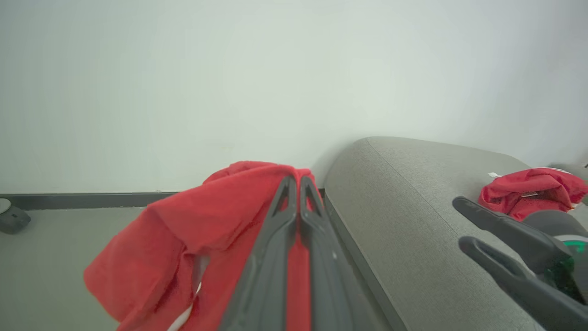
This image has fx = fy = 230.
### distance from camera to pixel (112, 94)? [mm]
411 mm

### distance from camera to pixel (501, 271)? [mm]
123 mm

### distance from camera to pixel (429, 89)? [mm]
667 mm

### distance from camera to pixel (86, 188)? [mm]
519 mm

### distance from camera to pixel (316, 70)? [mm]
520 mm

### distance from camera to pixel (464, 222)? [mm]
430 mm

